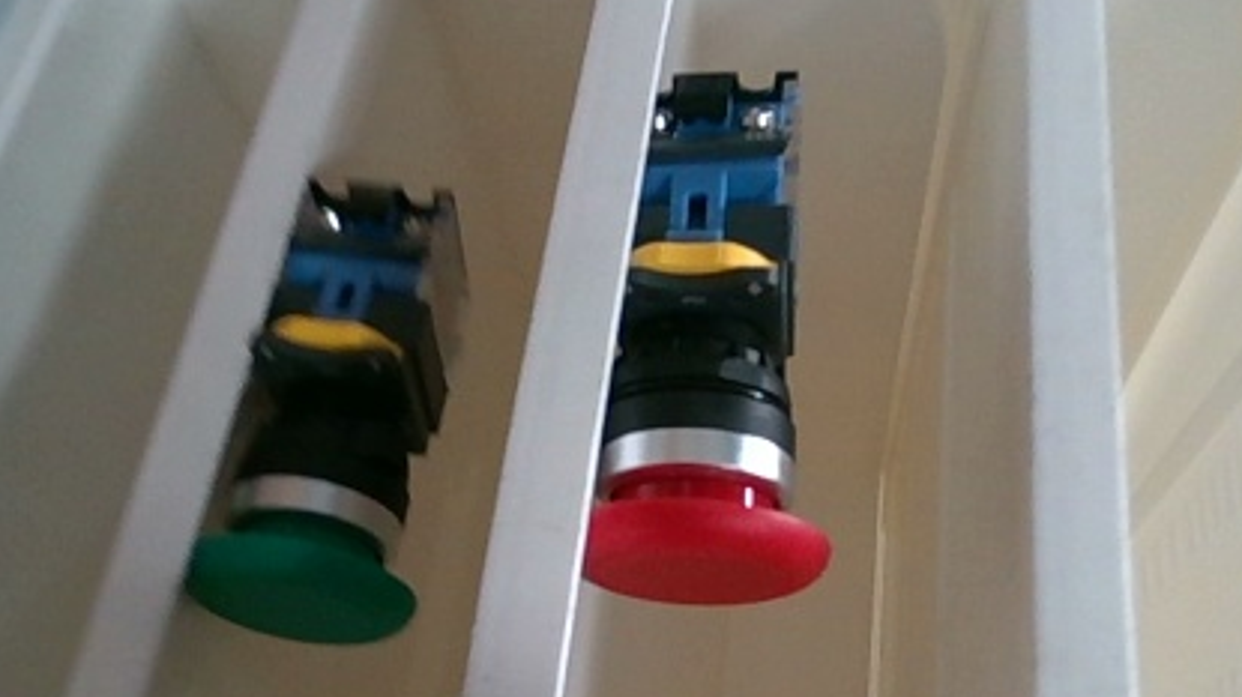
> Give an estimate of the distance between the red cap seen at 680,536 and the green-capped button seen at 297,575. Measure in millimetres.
60 mm.
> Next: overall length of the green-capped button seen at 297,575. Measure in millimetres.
35 mm.
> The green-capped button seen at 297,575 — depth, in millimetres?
179 mm.
